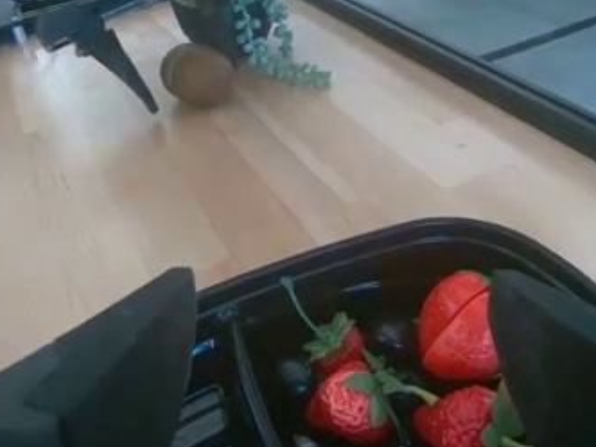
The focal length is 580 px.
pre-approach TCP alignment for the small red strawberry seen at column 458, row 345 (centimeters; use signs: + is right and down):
[5.8, 8.3]
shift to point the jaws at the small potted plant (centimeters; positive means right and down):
[-6.6, -3.5]
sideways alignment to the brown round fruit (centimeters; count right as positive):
-9.0
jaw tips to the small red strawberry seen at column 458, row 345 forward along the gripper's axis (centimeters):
10.9
